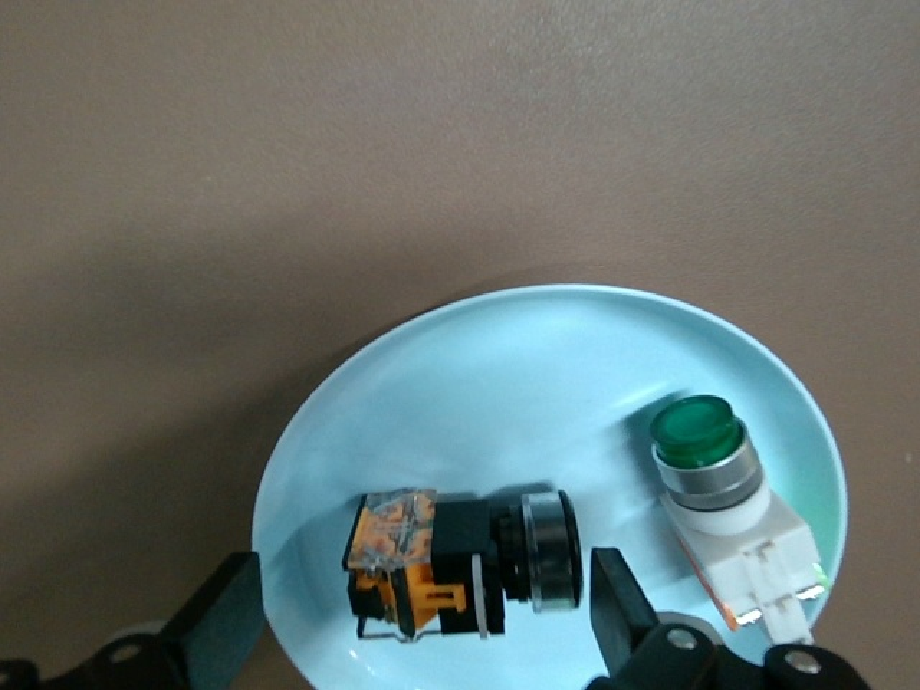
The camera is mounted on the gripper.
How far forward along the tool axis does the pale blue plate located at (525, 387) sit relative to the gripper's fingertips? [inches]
approx. 0.3 in
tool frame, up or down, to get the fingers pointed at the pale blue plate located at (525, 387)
up
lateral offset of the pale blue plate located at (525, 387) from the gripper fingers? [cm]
right by 2.9 cm
